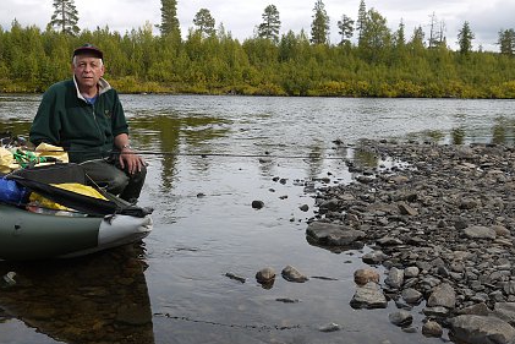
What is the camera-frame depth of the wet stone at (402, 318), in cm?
475.4
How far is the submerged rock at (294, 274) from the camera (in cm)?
587.1
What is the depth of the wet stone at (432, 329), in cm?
453.9
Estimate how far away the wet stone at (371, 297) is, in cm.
518.4
